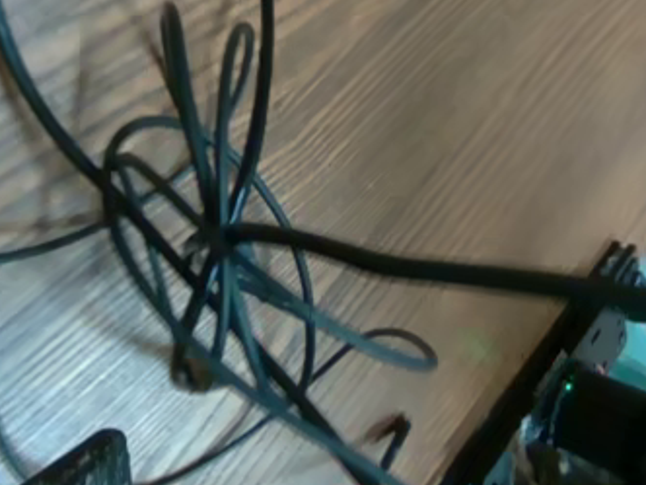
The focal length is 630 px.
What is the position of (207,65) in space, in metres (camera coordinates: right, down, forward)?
(-0.046, -0.070, 0.250)

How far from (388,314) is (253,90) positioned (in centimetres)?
15.5

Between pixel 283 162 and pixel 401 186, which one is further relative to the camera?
pixel 401 186

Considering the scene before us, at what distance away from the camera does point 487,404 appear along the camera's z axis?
0.457 meters

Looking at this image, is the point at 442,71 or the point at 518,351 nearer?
the point at 442,71

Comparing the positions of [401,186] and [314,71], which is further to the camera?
[401,186]

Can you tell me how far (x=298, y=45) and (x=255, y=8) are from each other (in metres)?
0.027

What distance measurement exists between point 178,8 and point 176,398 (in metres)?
0.161

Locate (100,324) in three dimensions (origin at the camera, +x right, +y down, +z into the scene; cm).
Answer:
(-8.6, 3.2, 24.5)

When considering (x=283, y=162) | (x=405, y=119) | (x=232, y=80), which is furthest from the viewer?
(x=405, y=119)

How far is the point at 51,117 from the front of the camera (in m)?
0.213

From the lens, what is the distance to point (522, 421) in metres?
0.443

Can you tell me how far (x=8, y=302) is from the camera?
0.220m

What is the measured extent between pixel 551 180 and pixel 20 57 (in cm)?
35.7

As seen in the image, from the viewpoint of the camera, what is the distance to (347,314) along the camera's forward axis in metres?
0.337

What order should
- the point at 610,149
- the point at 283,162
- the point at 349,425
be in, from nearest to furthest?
the point at 283,162 < the point at 349,425 < the point at 610,149

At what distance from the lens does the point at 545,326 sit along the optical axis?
1.610 feet

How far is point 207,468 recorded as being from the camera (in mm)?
297

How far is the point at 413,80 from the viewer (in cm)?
33.1

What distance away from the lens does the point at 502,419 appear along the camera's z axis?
0.454 meters

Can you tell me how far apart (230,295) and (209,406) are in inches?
2.23

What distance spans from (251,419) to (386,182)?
13.9 cm

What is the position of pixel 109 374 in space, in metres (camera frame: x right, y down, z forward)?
(-0.085, 0.053, 0.252)
